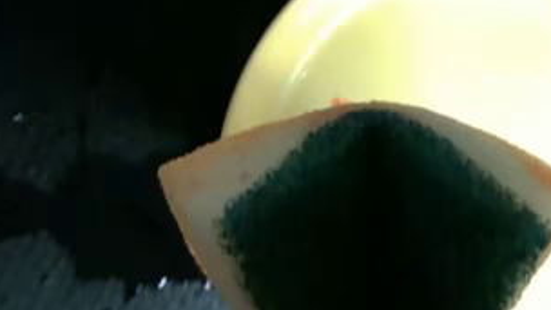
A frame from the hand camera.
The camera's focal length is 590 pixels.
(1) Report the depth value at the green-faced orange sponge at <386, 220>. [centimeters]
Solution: Approximately 7 cm.
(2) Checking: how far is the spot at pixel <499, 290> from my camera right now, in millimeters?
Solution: Approximately 65 mm.
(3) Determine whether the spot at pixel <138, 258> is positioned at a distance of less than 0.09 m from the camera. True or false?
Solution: False.
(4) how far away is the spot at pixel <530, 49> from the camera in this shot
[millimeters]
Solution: Approximately 185 mm.
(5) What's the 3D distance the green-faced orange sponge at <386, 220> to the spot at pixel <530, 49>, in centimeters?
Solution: Approximately 14 cm.
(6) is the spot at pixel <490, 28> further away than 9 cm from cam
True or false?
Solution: True.
